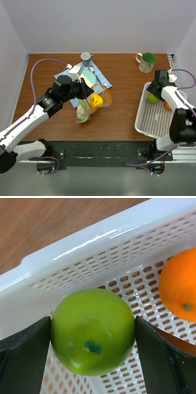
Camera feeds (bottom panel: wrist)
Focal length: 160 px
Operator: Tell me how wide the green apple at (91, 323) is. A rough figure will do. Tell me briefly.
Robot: Looks like 67 mm.
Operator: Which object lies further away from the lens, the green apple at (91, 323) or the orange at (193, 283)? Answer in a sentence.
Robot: The orange is the farther one.
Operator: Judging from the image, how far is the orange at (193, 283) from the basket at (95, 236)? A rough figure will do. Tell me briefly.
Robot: About 97 mm.
